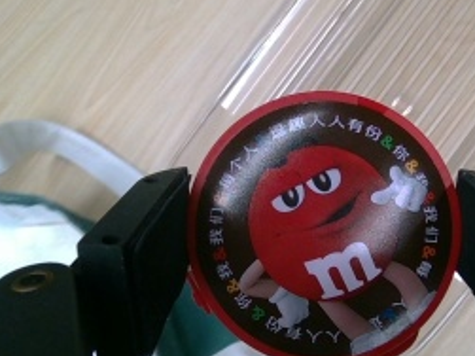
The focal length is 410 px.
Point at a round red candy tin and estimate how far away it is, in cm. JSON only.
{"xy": [324, 207], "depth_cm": 8.6}
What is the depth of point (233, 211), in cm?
8.8
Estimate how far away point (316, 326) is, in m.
0.086
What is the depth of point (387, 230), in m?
0.086
